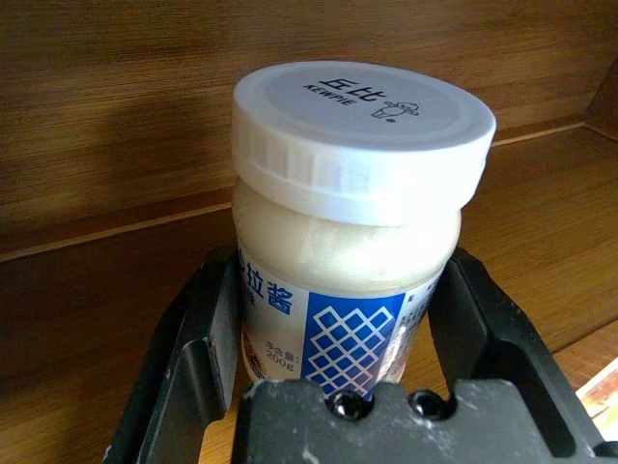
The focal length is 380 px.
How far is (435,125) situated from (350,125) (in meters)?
0.016

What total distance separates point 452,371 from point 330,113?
6.3 cm

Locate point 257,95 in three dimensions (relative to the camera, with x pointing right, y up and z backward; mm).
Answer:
(-10, 27, -73)

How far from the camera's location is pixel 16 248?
165 millimetres

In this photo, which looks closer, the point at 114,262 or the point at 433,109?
the point at 433,109

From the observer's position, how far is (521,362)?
6.7 cm

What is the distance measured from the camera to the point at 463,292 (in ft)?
0.264

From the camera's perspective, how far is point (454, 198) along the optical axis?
0.066m

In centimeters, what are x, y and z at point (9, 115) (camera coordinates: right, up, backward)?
(-11.3, 4.4, -14.0)

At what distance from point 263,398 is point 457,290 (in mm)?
49

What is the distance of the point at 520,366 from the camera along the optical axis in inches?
2.65

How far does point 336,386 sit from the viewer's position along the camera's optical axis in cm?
9.1

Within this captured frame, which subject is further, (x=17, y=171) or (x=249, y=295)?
(x=17, y=171)

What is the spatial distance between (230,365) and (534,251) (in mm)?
164

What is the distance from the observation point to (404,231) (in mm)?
68

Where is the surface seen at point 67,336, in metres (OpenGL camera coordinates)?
(-0.087, -0.038, -0.134)

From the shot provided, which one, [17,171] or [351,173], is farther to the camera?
[17,171]

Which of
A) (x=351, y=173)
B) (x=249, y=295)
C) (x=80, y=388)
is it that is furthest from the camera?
(x=80, y=388)

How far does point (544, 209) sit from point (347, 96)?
7.36 inches

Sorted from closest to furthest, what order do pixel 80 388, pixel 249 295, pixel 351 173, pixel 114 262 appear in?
1. pixel 351 173
2. pixel 249 295
3. pixel 80 388
4. pixel 114 262

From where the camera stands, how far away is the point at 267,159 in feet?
0.206

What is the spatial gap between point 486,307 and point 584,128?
0.314 m

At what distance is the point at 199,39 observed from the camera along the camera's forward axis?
0.151 metres
